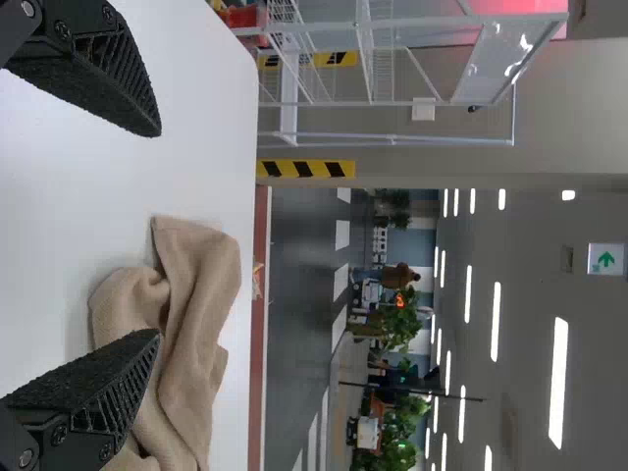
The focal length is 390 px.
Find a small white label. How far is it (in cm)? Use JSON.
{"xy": [606, 257], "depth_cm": 272.8}
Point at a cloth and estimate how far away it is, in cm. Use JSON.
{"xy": [183, 299], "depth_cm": 40.0}
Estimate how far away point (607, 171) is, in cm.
189.2
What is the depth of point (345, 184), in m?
2.646
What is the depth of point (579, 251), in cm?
350.2
